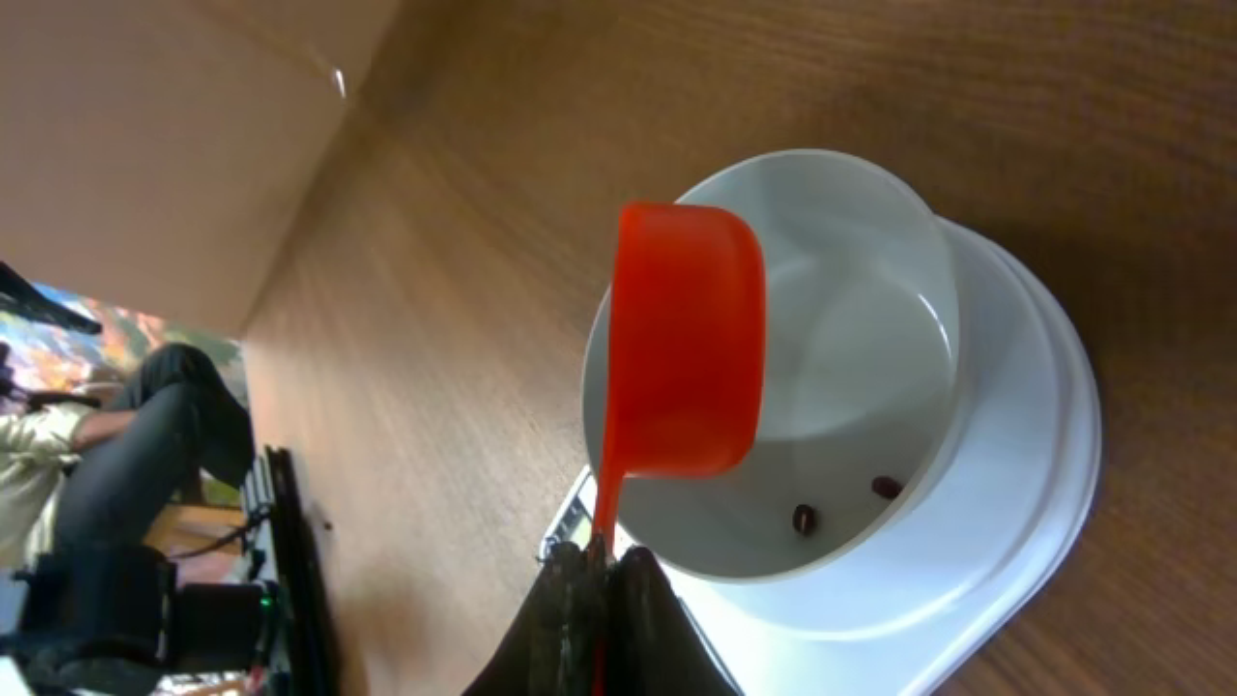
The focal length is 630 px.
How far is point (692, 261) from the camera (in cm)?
11.7
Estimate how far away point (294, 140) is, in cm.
82.7
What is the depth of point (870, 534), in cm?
13.3
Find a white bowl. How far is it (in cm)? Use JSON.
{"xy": [861, 348], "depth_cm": 19.2}
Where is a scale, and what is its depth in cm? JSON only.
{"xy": [870, 625], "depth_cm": 17.4}
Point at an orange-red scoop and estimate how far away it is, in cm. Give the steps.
Location: (689, 267)
Edge pixels: (609, 373), (759, 384)
Apparent size = sqrt((759 - 609)^2 + (384 - 373)^2) = 150 px
Actual size: about 2.8 cm
Depth = focal length * actual size / apparent size = 630 * 2.8 / 150 = 11.8 cm
